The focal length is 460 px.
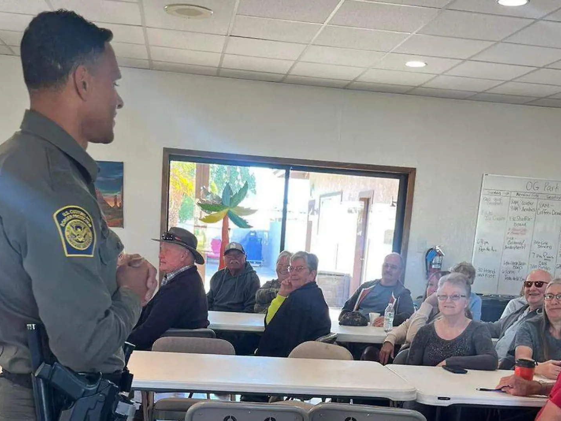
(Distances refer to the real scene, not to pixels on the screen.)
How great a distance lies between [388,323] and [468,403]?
165cm

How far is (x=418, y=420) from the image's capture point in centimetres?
182

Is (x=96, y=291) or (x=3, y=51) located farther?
(x=3, y=51)

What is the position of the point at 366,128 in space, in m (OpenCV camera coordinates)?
(0.95, -0.90, 5.05)

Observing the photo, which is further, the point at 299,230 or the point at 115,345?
the point at 299,230

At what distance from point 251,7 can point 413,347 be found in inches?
93.6

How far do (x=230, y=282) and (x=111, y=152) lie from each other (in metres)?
1.79

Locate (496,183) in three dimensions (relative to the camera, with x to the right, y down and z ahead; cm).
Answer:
(246, -31, 524)

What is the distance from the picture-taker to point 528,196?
5.26m

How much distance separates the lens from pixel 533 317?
2939mm

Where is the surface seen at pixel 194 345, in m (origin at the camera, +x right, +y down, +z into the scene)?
(-0.47, 0.73, 2.50)

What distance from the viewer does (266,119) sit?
4.89m

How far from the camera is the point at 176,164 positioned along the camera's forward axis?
494 cm

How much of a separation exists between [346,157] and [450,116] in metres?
1.28

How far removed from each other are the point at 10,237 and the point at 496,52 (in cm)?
367

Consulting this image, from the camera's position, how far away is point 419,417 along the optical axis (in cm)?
183

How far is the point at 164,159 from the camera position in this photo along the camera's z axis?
4.77 m

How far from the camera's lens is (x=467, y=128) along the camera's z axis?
5197mm

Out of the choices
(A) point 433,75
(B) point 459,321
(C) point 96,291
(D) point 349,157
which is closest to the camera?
(C) point 96,291

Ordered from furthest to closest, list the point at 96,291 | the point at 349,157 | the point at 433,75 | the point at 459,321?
the point at 349,157
the point at 433,75
the point at 459,321
the point at 96,291

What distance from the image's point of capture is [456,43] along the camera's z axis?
3416mm

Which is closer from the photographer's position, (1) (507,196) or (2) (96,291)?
(2) (96,291)

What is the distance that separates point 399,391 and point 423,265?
333 cm
